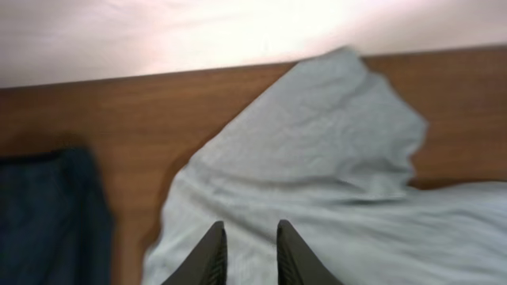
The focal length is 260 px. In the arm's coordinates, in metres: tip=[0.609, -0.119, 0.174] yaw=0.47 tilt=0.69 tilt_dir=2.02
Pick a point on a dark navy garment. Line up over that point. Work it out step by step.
Dark navy garment: at (55, 214)
Where the gripper would land: (250, 214)
Gap right in the picture ≈ -0.179 m
Gap up in the picture ≈ -0.001 m
Picture right, in the arm's axes = (cos(yaw), sin(yaw)) = (cos(0.47), sin(0.47)) = (0.892, 0.453)
Picture up, in the arm's axes = (-sin(yaw), cos(yaw)) = (-0.453, 0.892)
Move = gap right * picture right + gap up * picture up = -0.179 * (0.892, 0.453) + (-0.001) * (-0.453, 0.892) = (-0.159, -0.082) m
New position = tip + move = (0.609, -0.119) + (-0.159, -0.082) = (0.450, -0.201) m
Distance to move = sqrt((-0.159)^2 + (-0.082)^2) = 0.179 m
Already lined up (within 0.02 m)? 0.179 >= 0.02, so no
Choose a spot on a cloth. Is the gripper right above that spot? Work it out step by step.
Cloth: at (305, 162)
Where the gripper would land: (250, 214)
Gap right in the picture ≈ 0.059 m
Gap up in the picture ≈ 0.055 m
Picture right, in the arm's axes = (cos(yaw), sin(yaw)) = (cos(0.47), sin(0.47)) = (0.892, 0.453)
Picture up, in the arm's axes = (-sin(yaw), cos(yaw)) = (-0.453, 0.892)
Move = gap right * picture right + gap up * picture up = 0.059 * (0.892, 0.453) + 0.055 * (-0.453, 0.892) = (0.028, 0.076) m
New position = tip + move = (0.609, -0.119) + (0.028, 0.076) = (0.637, -0.043) m
Distance to move = sqrt(0.028^2 + 0.076^2) = 0.081 m
Lined up (within 0.02 m)? 0.081 >= 0.02, so no
